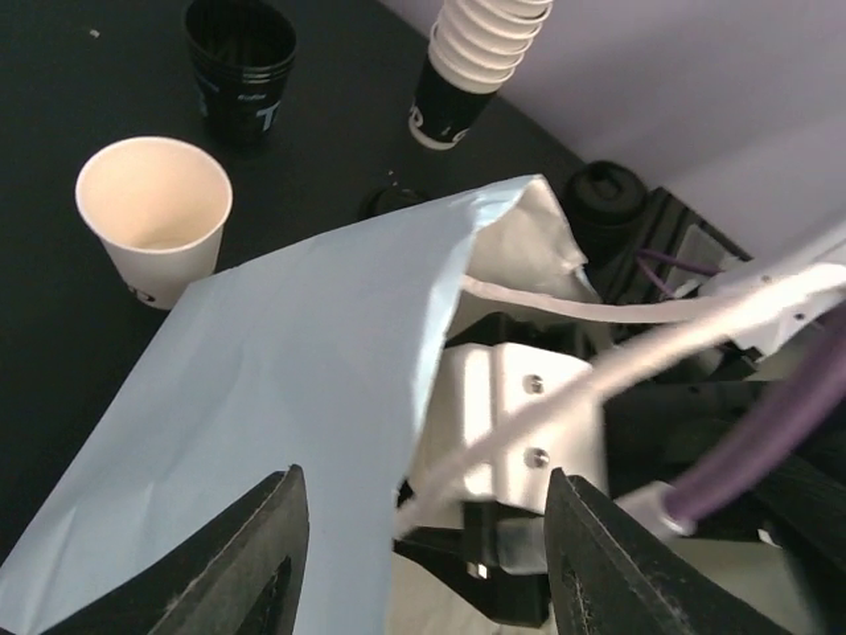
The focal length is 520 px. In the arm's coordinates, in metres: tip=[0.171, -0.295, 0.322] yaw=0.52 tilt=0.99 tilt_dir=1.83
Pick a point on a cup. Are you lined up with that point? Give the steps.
Cup: pixel (153, 197)
Going straight down, the gripper lands at: (267, 571)
Gap right in the picture ≈ -0.118 m
Gap up in the picture ≈ 0.230 m
Picture right, in the arm's axes = (cos(yaw), sin(yaw)) = (cos(0.52), sin(0.52)) = (0.868, 0.497)
Picture up, in the arm's axes = (-sin(yaw), cos(yaw)) = (-0.497, 0.868)
Move = gap right × picture right + gap up × picture up = -0.118 × (0.868, 0.497) + 0.230 × (-0.497, 0.868) = (-0.217, 0.141) m
Goal = tip + move = (0.171, -0.295) + (-0.217, 0.141) = (-0.046, -0.154) m
Length of the move = √((-0.217)² + 0.141²) = 0.259 m
Lined up (within 0.02 m)? 0.259 ≥ 0.02, so no
